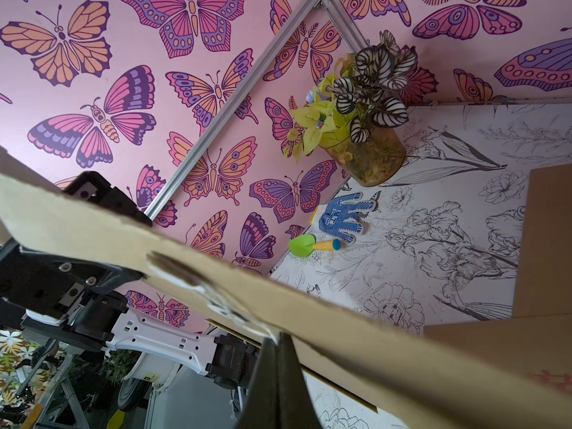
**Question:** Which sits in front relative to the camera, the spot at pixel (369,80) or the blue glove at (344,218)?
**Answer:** The spot at pixel (369,80)

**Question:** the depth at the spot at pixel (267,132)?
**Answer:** Around 70.5 cm

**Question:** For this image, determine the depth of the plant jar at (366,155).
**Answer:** Around 59.0 cm

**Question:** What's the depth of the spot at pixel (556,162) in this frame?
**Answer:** Around 38.6 cm

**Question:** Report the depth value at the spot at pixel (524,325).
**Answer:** Around 31.7 cm

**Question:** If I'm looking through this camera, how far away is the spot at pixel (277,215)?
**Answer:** Around 80.7 cm

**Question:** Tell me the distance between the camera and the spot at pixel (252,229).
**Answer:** Around 79.5 cm

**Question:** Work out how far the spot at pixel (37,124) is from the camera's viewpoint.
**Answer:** Around 53.8 cm

